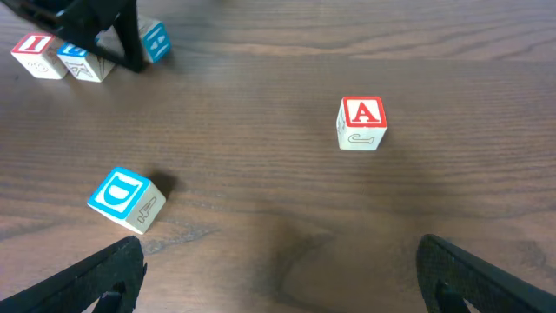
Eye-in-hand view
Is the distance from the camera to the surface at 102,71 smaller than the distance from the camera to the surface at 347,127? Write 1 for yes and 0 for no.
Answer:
0
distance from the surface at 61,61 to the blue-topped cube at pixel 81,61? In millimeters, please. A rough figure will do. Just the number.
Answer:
39
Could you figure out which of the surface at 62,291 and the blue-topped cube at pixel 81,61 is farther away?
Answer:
blue-topped cube at pixel 81,61
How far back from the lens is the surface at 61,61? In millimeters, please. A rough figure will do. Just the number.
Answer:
270
